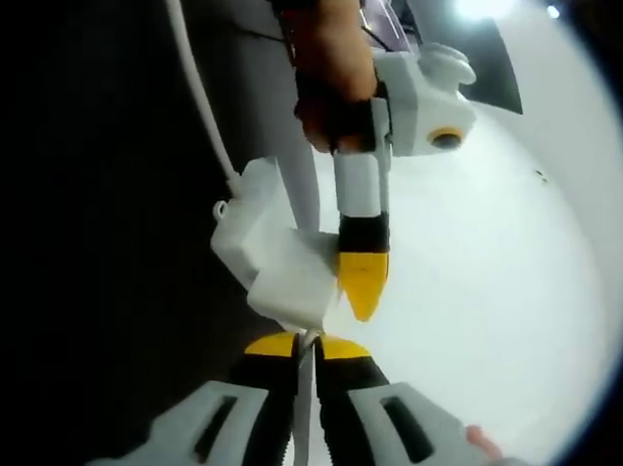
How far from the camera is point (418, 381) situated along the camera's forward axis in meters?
0.399

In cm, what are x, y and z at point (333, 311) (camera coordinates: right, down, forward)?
(1.3, 4.6, 11.9)

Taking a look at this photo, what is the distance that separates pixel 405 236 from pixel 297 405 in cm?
61.7

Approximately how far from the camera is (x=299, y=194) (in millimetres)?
414

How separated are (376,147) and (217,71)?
13.7 centimetres

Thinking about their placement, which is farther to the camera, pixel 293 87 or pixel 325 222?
pixel 325 222

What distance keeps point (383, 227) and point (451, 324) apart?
1.931ft

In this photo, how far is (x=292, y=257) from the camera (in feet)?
0.459

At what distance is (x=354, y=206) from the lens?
98 mm

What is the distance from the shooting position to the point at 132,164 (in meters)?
0.063

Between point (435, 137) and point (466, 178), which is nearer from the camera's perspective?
point (435, 137)

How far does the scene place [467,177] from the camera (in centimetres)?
85.0

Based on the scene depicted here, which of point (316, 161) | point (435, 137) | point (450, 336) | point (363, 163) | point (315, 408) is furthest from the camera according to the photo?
point (316, 161)

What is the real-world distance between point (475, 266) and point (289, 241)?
72.1 centimetres

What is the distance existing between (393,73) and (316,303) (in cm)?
13.4

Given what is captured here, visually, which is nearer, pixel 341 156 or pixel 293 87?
pixel 341 156

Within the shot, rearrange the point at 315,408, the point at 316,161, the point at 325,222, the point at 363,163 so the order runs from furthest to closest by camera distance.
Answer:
1. the point at 316,161
2. the point at 325,222
3. the point at 315,408
4. the point at 363,163

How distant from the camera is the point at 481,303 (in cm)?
48.5

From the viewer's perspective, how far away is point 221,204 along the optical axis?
0.446 ft

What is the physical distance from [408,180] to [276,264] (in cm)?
91.2

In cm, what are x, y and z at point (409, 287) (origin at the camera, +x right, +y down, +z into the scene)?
(29.6, 16.2, 57.8)

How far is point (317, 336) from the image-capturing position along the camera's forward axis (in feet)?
0.360

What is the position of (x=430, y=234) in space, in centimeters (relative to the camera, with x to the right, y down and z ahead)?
(43.1, 0.2, 68.4)
